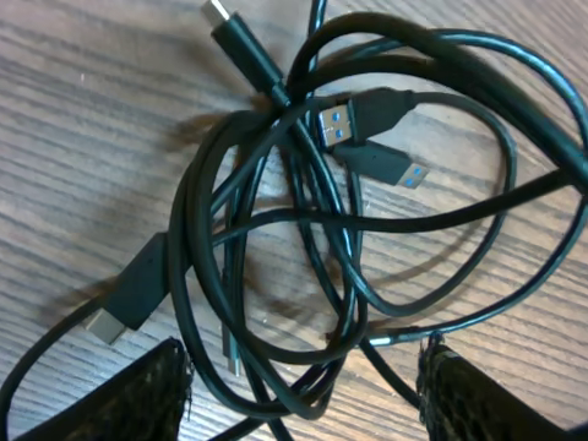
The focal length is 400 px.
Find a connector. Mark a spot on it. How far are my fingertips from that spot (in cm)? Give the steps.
Where the fingertips would meet: pixel (305, 362), depth: about 9.5 cm
Connector: pixel (380, 163), depth: about 16.9 cm
Ahead = object depth - fingertip depth = 16.9 - 9.5 = 7.4 cm
Right of the fingertips: about 3.1 cm
Down from the fingertips: about -5.8 cm
Distance = sqrt(ahead^2 + right^2 + down^2) = sqrt(7.4^2 + 3.1^2 + (-5.8)^2) = 9.9 cm
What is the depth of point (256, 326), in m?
0.175
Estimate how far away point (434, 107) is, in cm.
17.9
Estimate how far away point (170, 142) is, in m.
0.153
